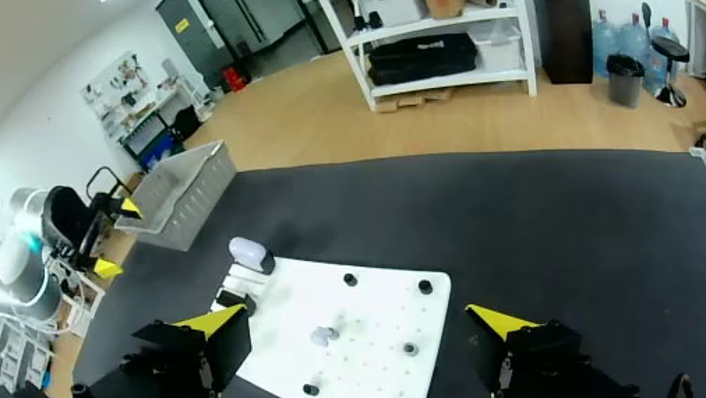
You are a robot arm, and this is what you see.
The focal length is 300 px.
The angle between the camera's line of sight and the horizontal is 40 deg.
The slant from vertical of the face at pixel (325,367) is 90 deg.
